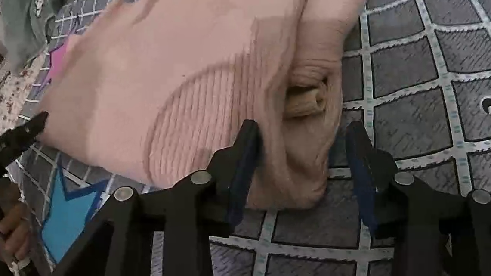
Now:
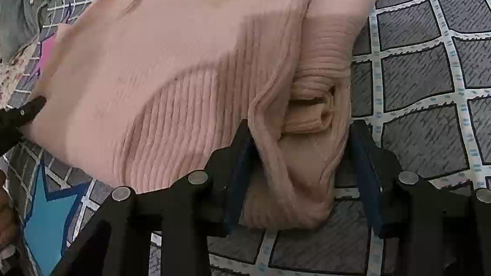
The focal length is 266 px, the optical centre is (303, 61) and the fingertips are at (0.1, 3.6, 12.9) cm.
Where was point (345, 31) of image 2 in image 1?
[337, 29]
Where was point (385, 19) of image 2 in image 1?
[375, 18]
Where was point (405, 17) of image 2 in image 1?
[392, 14]
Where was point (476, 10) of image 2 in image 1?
[459, 6]
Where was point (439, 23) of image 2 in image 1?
[423, 18]
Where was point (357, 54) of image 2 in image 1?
[349, 49]
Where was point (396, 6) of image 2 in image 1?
[385, 5]
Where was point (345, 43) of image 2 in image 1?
[336, 40]
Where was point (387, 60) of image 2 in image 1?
[376, 54]
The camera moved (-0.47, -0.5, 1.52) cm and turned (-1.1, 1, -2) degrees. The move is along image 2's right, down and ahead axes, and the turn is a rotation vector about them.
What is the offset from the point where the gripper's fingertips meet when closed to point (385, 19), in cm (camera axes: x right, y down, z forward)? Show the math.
Match in image 1: (375, 18)
Lens distortion: too large to triangulate
Depth by eye ≈ 15.9 cm
Right of the camera ≈ 5.1 cm
Down from the camera ≈ -2.6 cm
From the fingertips = (right, down, depth) - fingertips = (5.1, -2.6, 15.9) - (0.1, 3.6, 12.9) = (5.0, -6.2, 3.0) cm
If I closed now, would that point be between the fingertips? no
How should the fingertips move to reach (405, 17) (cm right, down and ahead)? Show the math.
Match in image 1: (392, 14)
Lens distortion: small
Without the rotation = (392, 14) rotated by (1.1, -1, 2) degrees = (389, 12)
Disparity in x = 389 - 405 = -16 px
Pixels from centre = 389 - 303 = 86 px
Depth = (focal length * move right - pixels from centre * move ahead) / disparity = (266 * (-0.47) - 86 * 1.52) / (-16) = (-125.02 - 130.72) / (-16) = -255.74 / (-16) = 16.0 cm
Right of the camera ≈ 6.5 cm
Down from the camera ≈ -2.8 cm
From the fingertips = (right, down, depth) - fingertips = (6.5, -2.8, 16.0) - (0.1, 3.6, 12.9) = (6.4, -6.4, 3.1) cm
If I closed now, would that point be between the fingertips? no
